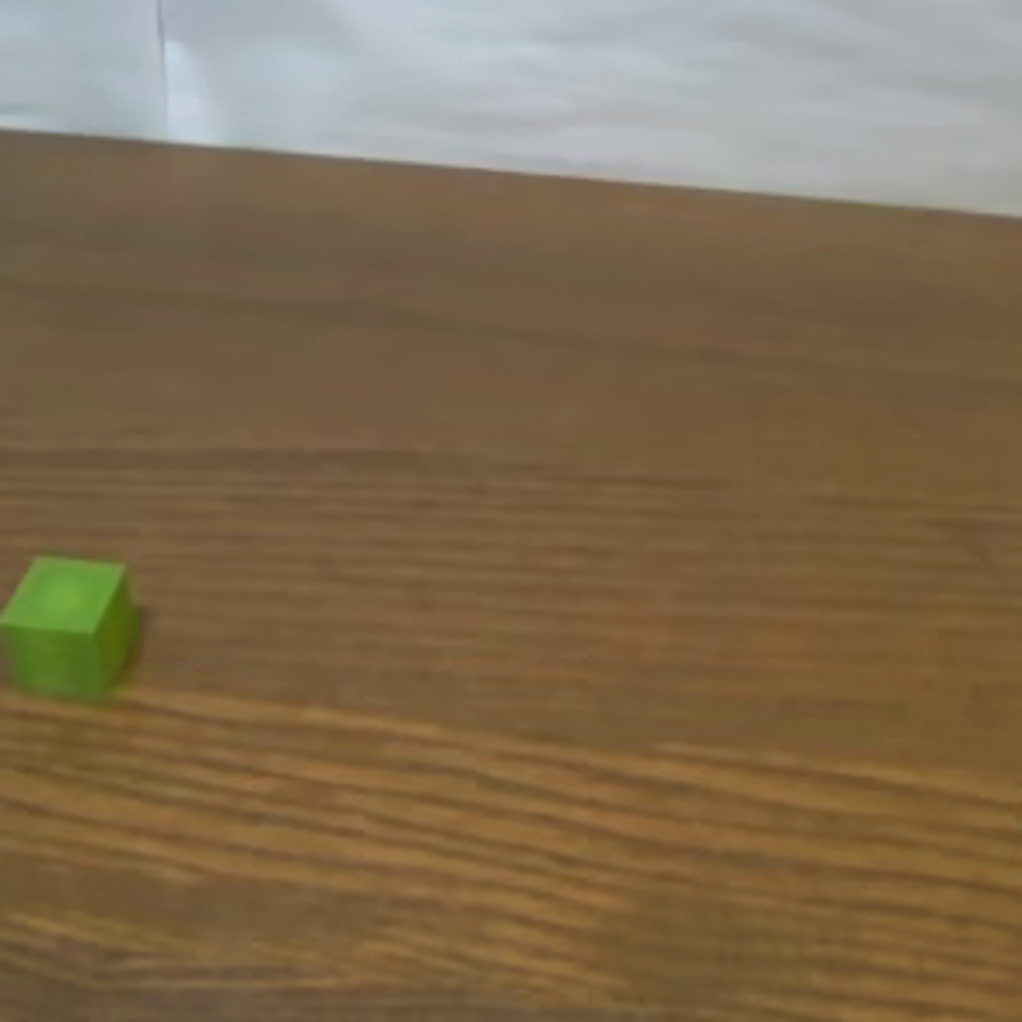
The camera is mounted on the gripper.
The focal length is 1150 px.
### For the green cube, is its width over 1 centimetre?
yes

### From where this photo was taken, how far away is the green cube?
31.0 centimetres

